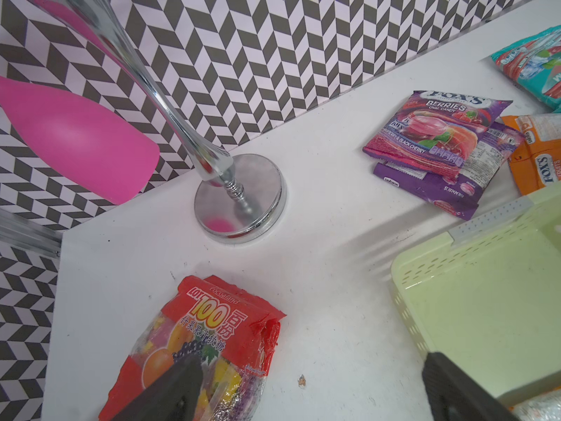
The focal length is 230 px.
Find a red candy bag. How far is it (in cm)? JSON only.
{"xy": [205, 335], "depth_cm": 26.4}
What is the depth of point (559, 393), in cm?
21.1
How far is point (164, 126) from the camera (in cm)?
39.1
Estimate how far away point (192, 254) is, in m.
0.38
